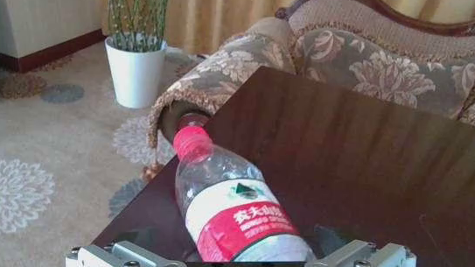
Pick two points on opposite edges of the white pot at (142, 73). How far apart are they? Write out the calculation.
Physical size ≈ 27.1 cm
Endpoints: (111, 71), (161, 75)
Size in the image = √((161 - 111)² + (75 - 71)²) = 50 px
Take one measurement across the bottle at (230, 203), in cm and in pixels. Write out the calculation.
Physical size ≈ 6.4 cm
Endpoints: (189, 230), (264, 182)
Size in the image = √((264 - 189)² + (230 - 182)²) = 89 px
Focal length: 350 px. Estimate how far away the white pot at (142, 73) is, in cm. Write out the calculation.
Distance = focal length × physical size / size in the image = 350 × 27.1 / 50 = 189.7 cm
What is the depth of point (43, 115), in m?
1.826
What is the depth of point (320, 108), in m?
0.481
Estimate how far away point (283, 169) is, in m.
0.366
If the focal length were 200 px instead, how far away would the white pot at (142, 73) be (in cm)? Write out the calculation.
Distance = focal length × physical size / size in the image = 200 × 27.1 / 50 = 108.4 cm
